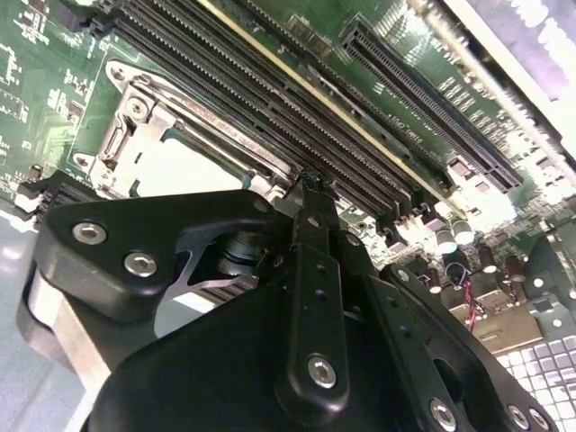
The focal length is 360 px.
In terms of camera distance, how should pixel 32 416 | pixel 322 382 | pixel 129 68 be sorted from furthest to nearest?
pixel 32 416 > pixel 129 68 > pixel 322 382

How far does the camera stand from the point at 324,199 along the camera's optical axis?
144mm

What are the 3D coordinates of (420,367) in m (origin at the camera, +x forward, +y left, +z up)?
(0.073, -0.028, -0.031)

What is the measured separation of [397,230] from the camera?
15.7 centimetres

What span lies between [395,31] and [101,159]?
13.4 centimetres

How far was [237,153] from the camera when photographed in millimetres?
153

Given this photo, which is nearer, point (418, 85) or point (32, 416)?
point (418, 85)

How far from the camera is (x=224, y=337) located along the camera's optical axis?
0.222 feet

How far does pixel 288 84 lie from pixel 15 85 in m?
0.116

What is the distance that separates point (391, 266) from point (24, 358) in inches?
6.96

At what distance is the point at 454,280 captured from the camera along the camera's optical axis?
0.170 meters

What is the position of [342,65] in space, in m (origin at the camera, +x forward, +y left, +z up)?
(0.126, -0.020, 0.053)

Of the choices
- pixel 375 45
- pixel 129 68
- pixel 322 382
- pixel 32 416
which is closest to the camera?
pixel 322 382

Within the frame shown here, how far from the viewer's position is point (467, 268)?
17.2 centimetres

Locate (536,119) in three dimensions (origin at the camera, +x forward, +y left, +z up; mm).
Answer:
(60, -43, 16)

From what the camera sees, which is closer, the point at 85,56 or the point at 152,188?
the point at 85,56

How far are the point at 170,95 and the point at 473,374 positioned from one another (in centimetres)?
13.6

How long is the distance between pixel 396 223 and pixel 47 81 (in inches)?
6.22

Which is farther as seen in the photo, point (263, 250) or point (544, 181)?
point (544, 181)

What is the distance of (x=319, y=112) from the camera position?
0.136 meters

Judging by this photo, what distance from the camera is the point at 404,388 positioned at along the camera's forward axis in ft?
0.219

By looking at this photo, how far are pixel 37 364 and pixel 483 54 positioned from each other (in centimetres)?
21.5

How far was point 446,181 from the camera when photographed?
14.0cm
